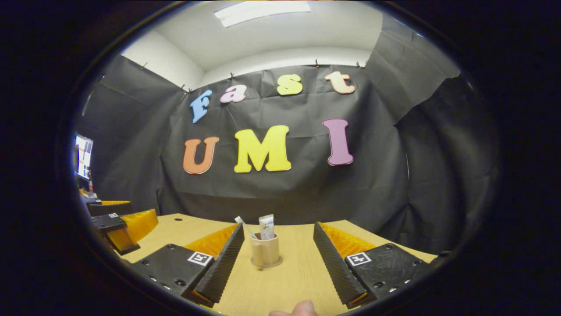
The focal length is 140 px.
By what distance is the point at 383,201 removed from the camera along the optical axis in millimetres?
620

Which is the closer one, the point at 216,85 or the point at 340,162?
the point at 340,162

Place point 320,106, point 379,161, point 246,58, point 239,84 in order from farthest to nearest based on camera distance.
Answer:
point 246,58, point 239,84, point 320,106, point 379,161

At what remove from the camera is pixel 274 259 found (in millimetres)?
308

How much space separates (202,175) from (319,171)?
805 millimetres

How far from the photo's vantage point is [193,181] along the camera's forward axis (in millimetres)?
899

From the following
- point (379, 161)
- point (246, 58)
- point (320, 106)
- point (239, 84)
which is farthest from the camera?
point (246, 58)

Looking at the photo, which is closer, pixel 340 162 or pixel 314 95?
pixel 340 162

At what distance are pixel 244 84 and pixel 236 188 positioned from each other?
3.320 ft

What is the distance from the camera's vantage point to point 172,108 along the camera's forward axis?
1.112 meters

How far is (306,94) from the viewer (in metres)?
0.907

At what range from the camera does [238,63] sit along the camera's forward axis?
175.2 centimetres

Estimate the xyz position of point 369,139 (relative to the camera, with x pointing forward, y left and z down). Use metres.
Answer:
(0.729, -0.537, -0.153)

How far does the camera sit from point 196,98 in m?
1.164

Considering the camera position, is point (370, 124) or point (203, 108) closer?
point (370, 124)

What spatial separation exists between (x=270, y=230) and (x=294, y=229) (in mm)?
373

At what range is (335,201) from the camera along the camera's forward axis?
28.67 inches

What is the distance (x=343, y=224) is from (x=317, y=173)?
0.363m

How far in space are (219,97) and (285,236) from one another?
1.326 m

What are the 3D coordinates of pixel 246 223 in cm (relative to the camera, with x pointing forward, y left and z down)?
(77.3, 21.9, 43.7)

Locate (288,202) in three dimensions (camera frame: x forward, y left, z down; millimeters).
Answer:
(775, -37, 267)

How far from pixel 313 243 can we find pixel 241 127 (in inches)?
35.69

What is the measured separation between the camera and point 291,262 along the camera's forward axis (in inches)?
12.22
